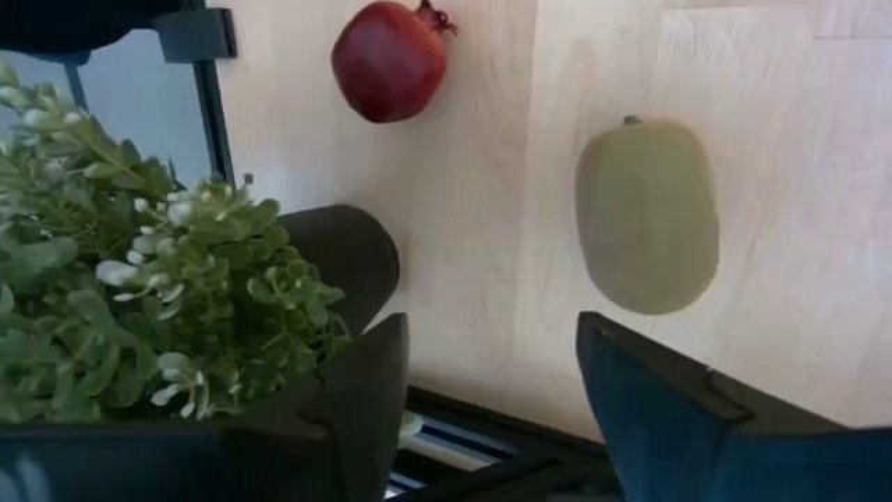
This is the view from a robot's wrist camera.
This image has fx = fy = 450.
Prompt: Turn the image a quarter turn counterclockwise. Which of the brown-green kiwi seen at (648,211) or the dark red fruit seen at (390,59) would then be further left?
Response: the dark red fruit

Prompt: Suppose the robot picks up the dark red fruit seen at (390,59), then the brown-green kiwi seen at (648,211). Which way does its hand move between the picks, right or left?
Response: right

Prompt: If this photo were mirrored by mistake, on which side of the brown-green kiwi seen at (648,211) would the dark red fruit seen at (390,59) appear, right or left?
Response: right

